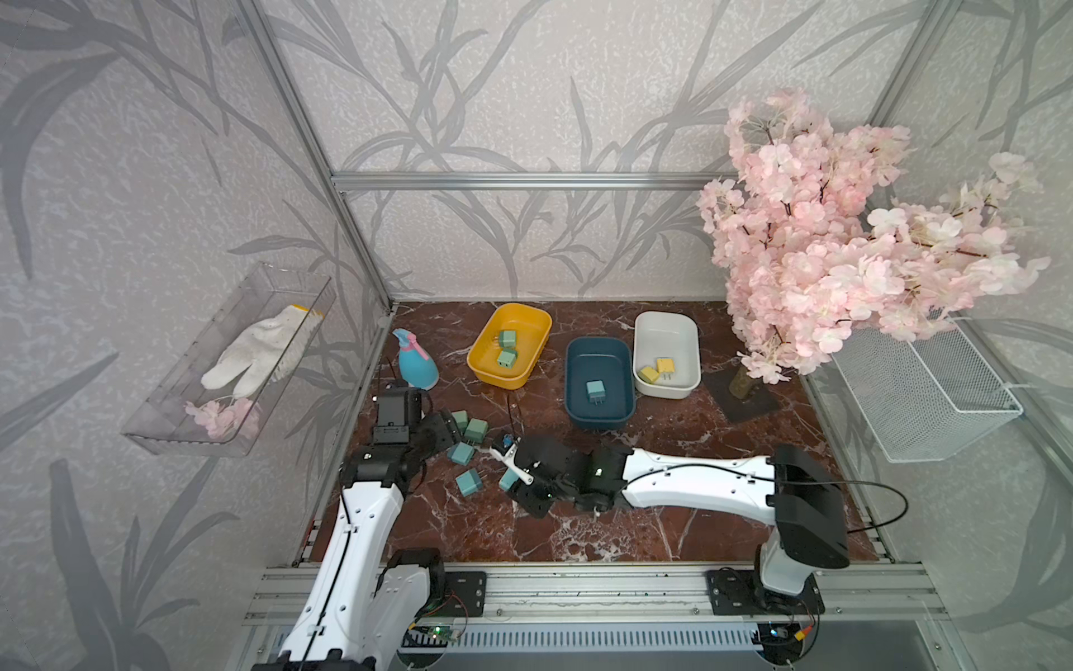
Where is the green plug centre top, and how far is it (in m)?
(506, 358), 1.064 m
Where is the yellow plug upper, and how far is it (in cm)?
(666, 367), 105.1 cm
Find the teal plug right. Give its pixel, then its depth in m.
(596, 391), 0.999 m
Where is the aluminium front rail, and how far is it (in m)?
(855, 594), 0.766 m
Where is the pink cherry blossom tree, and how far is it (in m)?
(809, 260), 0.535 m
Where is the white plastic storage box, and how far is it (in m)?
(656, 336), 1.095 m
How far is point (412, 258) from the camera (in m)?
1.152
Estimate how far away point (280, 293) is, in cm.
82.7
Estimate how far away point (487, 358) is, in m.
1.084
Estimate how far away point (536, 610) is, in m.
0.743
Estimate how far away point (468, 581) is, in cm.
75.9
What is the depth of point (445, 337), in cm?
115.5
